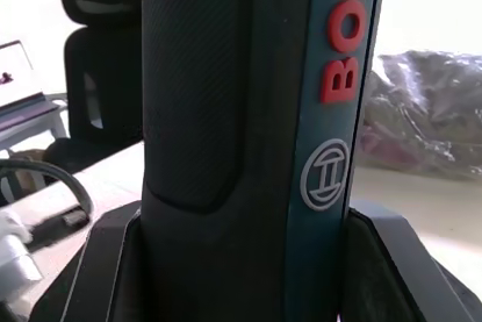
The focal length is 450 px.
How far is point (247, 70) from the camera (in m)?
0.061
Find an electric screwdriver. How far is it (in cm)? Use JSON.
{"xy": [260, 8], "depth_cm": 5.8}
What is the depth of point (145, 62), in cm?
7.1
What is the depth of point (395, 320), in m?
0.063
